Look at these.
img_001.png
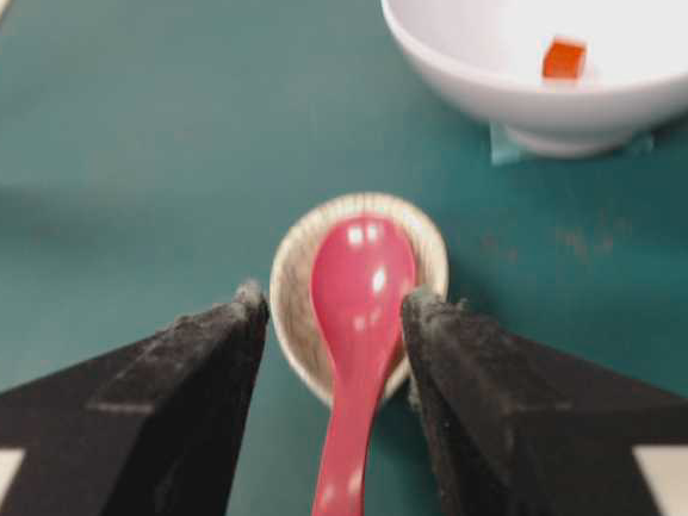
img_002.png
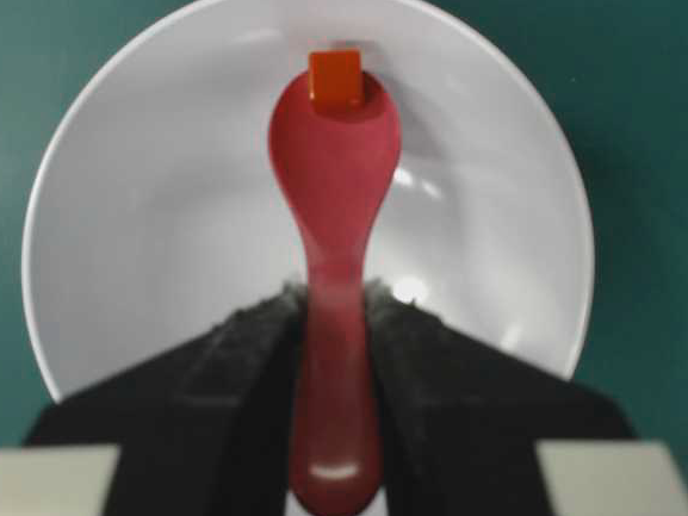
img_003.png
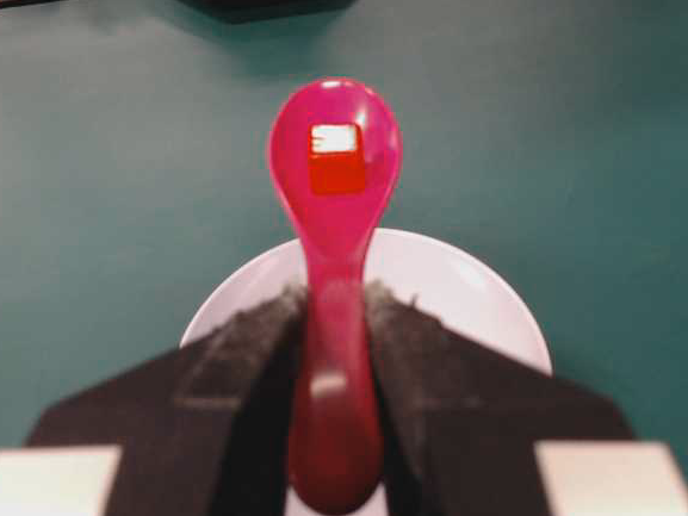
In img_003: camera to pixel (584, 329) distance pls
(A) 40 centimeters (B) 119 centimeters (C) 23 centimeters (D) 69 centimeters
(A) 40 centimeters
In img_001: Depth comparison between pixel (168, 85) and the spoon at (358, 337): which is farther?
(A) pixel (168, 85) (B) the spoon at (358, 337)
(A) pixel (168, 85)
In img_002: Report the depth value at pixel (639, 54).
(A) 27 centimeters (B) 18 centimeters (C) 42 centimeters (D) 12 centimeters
(A) 27 centimeters
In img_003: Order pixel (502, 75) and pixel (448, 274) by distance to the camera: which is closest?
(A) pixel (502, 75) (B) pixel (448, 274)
(B) pixel (448, 274)
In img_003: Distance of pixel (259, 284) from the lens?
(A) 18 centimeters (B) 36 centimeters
(B) 36 centimeters
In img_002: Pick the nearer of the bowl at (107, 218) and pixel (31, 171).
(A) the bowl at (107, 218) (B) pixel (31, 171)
(A) the bowl at (107, 218)
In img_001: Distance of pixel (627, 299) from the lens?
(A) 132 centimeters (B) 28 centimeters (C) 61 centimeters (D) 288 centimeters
(B) 28 centimeters
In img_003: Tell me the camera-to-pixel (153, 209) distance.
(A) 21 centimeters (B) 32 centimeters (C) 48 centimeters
(C) 48 centimeters
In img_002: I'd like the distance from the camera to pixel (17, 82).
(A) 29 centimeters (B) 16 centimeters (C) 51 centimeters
(A) 29 centimeters
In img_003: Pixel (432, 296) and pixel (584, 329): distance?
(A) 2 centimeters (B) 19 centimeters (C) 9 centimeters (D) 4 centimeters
(C) 9 centimeters
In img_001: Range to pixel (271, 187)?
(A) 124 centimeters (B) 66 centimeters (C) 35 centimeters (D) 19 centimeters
(C) 35 centimeters
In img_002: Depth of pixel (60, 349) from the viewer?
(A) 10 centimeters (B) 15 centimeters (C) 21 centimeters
(C) 21 centimeters
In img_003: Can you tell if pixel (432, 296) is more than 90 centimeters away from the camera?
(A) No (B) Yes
(A) No
